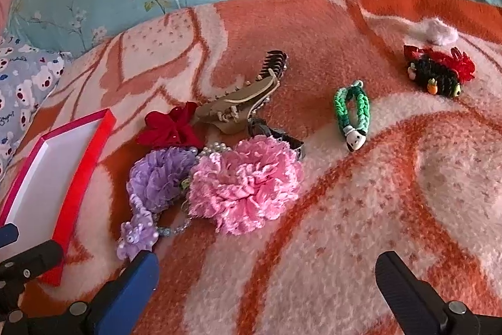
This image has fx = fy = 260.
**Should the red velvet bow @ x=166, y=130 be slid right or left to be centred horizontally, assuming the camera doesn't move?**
right

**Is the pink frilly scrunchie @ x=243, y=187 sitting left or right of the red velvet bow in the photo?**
right

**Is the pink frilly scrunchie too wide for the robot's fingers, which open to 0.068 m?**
yes

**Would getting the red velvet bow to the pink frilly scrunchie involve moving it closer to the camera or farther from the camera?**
closer

